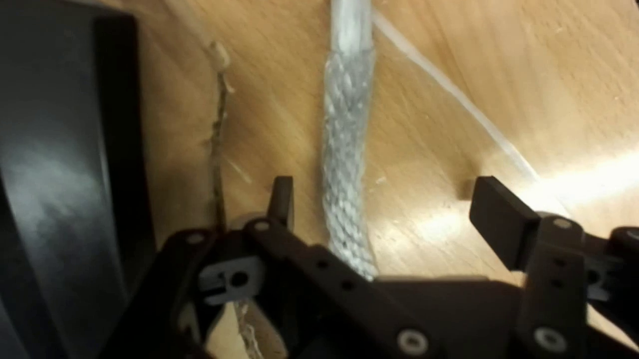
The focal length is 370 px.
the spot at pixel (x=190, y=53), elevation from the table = 49 mm
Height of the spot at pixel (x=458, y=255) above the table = 0 mm
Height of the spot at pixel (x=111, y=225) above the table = 68 mm
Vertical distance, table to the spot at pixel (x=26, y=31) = 69 mm
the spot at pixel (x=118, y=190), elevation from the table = 64 mm
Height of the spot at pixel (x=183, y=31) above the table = 49 mm
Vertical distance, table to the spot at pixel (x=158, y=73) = 50 mm
